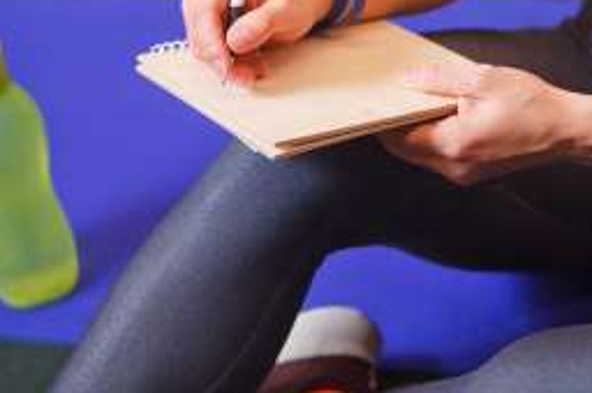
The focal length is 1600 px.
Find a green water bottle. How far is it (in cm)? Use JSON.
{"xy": [5, 174], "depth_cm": 120.7}
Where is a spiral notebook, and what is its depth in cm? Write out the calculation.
Position in the image: (311, 89)
Edge pixels: (139, 72), (465, 61)
Apparent size = √((465 - 139)² + (72 - 61)²) = 326 px
Actual size ≈ 18.7 cm
Distance = focal length · actual size / apparent size = 1600 · 18.7 / 326 = 91.8 cm
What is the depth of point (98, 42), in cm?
157.3
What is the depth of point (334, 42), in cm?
97.9
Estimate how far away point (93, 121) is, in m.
1.454
